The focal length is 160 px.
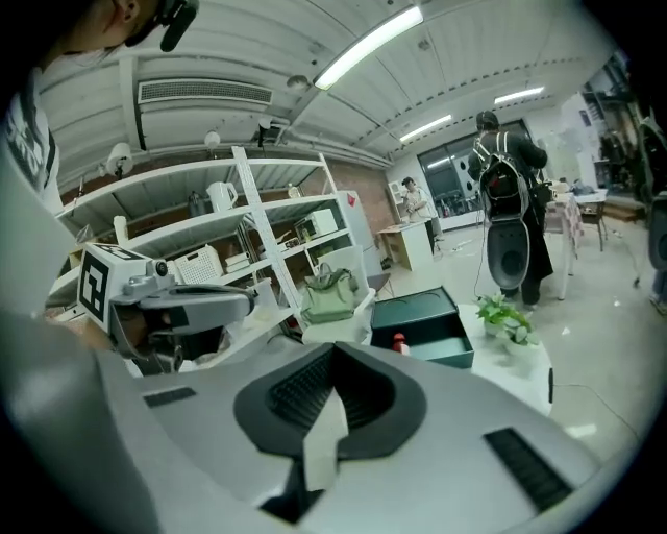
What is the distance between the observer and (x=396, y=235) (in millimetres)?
2605

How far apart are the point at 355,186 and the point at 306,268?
7.500 feet

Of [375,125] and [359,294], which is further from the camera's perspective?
[375,125]

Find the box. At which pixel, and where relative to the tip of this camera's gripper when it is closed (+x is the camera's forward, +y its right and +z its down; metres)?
(443, 335), offset (0.245, 0.301, 0.137)

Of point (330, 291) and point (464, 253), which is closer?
point (330, 291)

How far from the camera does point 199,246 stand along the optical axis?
4.035 feet

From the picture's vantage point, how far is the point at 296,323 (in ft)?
5.740

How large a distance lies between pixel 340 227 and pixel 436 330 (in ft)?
5.388

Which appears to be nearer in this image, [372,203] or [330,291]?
[330,291]

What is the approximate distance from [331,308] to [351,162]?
11.009 feet

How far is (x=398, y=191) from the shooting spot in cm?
389.0

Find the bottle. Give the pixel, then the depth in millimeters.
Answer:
(398, 341), 369 millimeters

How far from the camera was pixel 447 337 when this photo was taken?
34.2cm

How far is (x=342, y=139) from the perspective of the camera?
274.3cm

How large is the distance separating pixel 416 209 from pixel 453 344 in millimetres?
2898

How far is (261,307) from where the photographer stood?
99.2 centimetres

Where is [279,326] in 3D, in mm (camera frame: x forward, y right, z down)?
(1693, -619, 721)

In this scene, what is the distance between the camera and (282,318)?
3.674ft

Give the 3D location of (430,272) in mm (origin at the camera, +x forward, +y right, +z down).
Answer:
(2144, 1457, 126)
